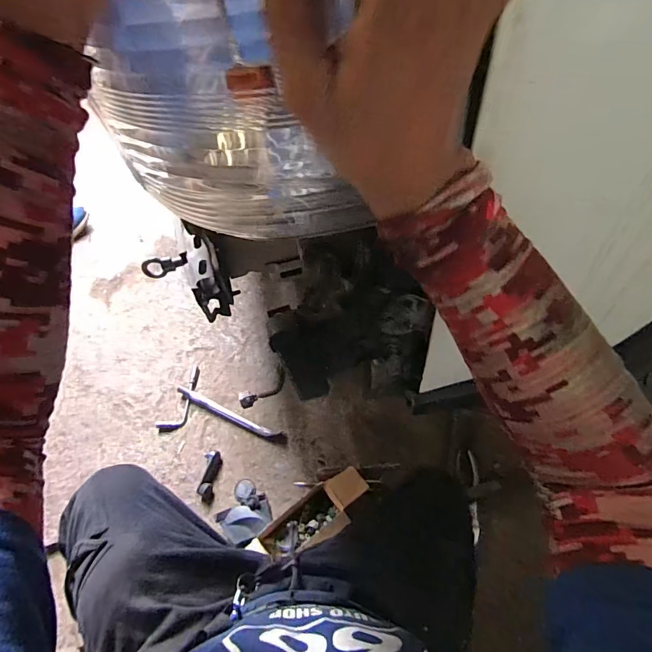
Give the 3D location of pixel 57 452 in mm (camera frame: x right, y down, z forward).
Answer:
(-710, 336, 1104)

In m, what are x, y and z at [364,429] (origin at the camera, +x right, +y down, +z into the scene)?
(0.098, 0.262, 1.053)

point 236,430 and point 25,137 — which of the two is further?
point 236,430

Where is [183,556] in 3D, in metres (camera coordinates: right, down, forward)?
(-0.186, 0.301, 0.546)

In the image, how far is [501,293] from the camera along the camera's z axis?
0.716 feet

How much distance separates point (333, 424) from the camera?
3.479 feet

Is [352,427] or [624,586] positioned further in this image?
[352,427]

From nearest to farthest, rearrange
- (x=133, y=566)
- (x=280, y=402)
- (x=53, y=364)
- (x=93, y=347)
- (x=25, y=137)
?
1. (x=25, y=137)
2. (x=53, y=364)
3. (x=133, y=566)
4. (x=280, y=402)
5. (x=93, y=347)

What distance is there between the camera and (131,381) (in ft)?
3.84

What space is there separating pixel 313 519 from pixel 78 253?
125.6 cm

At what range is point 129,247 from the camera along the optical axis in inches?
59.00

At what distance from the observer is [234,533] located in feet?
3.00

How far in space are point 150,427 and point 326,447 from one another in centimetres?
46.9

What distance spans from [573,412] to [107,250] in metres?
1.62

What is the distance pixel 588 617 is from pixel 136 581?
1.630 feet

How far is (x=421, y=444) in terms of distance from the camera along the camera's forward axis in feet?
3.18

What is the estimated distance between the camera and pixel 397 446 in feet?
3.29

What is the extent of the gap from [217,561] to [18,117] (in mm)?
555

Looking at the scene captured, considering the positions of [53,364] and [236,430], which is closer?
[53,364]

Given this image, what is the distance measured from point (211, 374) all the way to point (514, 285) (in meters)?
1.04

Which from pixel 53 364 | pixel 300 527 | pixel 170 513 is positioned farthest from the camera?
pixel 300 527

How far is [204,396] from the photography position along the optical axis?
3.683 feet

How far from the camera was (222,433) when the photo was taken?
1.06 meters
